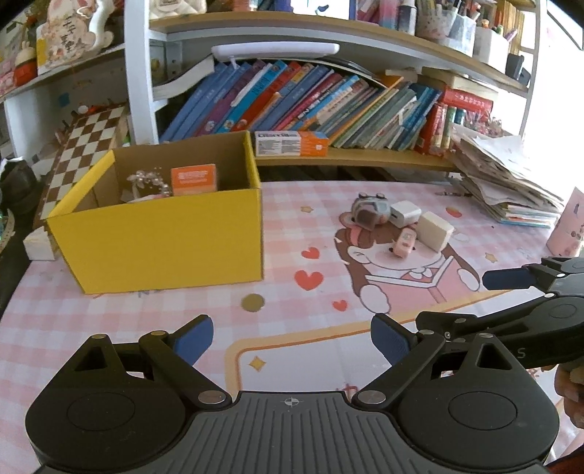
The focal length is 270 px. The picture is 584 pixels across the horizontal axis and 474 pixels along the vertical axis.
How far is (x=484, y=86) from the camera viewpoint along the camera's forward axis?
51.0 cm

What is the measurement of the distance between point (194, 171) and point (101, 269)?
15.9 centimetres

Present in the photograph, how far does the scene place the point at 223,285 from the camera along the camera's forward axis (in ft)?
1.008

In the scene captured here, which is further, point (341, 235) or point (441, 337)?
point (341, 235)

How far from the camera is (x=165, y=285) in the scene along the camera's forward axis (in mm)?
291

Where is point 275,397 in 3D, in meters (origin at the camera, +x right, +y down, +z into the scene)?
(-0.004, 0.036, 0.060)

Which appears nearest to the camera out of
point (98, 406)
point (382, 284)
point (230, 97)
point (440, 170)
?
point (98, 406)

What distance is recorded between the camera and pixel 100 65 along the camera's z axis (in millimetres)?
484

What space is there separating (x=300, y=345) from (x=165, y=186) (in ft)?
1.097

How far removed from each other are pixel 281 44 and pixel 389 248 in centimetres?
36.9

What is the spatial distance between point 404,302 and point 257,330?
173 mm

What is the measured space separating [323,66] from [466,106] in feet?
1.403

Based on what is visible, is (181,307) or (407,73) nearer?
(181,307)

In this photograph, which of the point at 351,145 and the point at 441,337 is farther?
the point at 351,145

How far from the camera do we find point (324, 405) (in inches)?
2.24

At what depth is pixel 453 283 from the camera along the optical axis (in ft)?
1.074

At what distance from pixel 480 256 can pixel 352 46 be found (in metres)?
0.595

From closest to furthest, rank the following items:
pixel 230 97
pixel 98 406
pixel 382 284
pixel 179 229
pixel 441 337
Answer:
pixel 98 406
pixel 441 337
pixel 179 229
pixel 382 284
pixel 230 97

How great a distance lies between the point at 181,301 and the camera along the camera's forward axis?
28.5 centimetres

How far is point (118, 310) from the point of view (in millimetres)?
265

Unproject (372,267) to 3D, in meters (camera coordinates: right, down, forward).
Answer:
(0.103, 0.021, 0.345)

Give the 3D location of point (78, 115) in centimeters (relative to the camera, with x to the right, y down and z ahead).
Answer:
(-48.4, -30.8, 41.0)

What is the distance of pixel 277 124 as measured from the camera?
53.2cm
